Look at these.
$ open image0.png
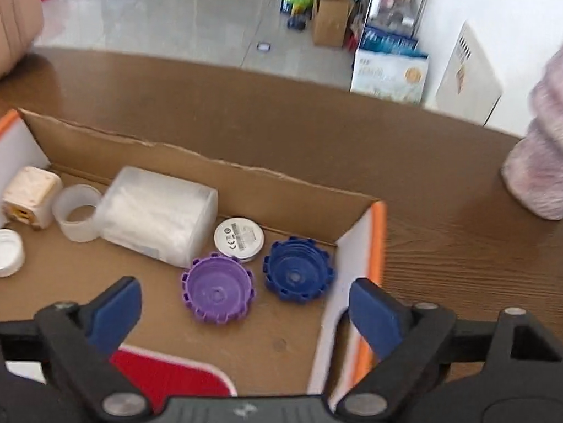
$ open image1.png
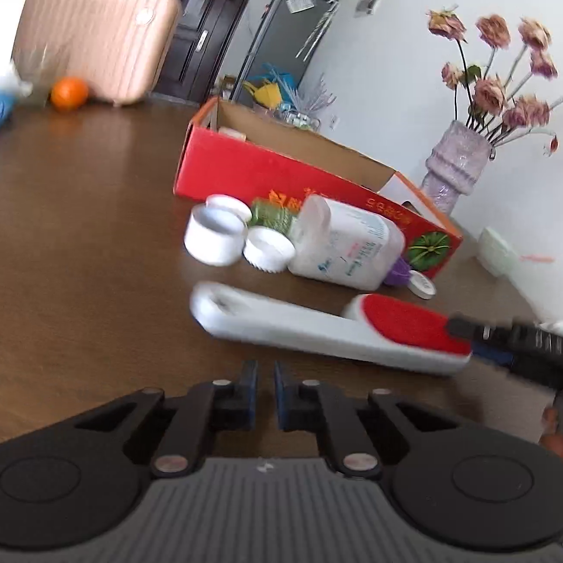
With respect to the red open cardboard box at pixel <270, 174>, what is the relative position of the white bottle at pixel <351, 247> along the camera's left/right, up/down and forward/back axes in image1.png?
Right by 61 mm, down by 69 mm, back by 35 mm.
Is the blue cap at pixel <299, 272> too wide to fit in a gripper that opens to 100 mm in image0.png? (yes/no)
No.
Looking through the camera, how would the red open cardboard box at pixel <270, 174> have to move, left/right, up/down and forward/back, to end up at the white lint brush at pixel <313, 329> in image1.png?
Right by 23 mm, down by 123 mm, back by 95 mm.
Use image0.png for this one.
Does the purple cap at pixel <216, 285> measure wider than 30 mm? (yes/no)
Yes.
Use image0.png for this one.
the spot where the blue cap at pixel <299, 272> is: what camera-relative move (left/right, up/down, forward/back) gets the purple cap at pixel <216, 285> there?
Right by 60 mm, up by 6 mm, forward by 14 mm.
